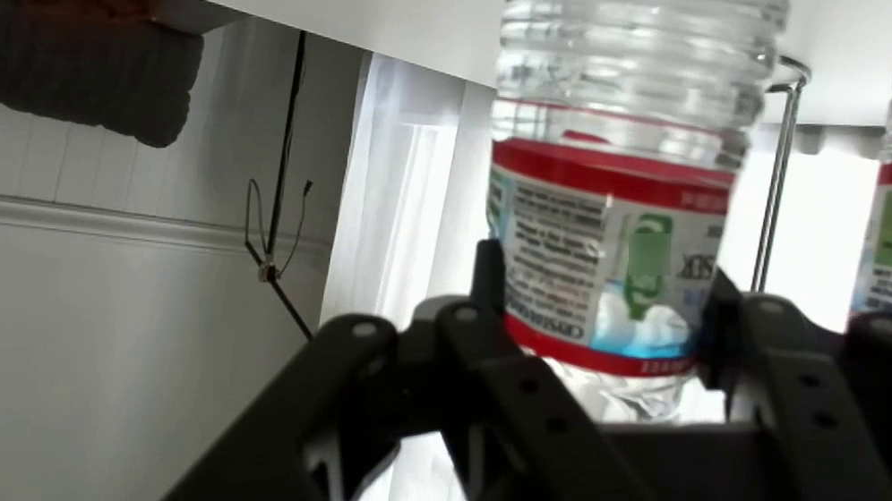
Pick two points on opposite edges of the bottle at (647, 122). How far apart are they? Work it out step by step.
Real size: about 5.4 cm
Opposite edges: (498, 86), (746, 147)
Size in pixels = sqrt((746 - 498)^2 + (147 - 86)^2) = 255 px
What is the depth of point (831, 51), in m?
0.447
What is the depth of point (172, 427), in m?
2.058
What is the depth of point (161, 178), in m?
1.912
